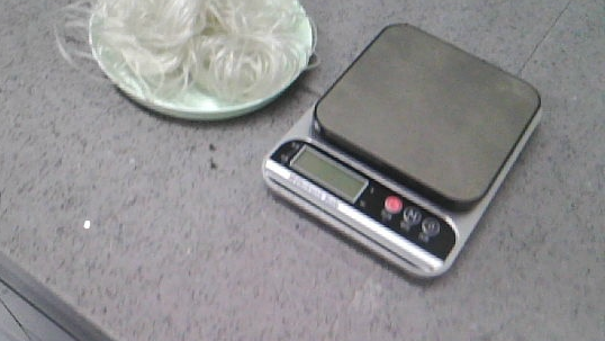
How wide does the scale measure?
14.0 centimeters
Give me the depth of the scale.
39.1 centimeters
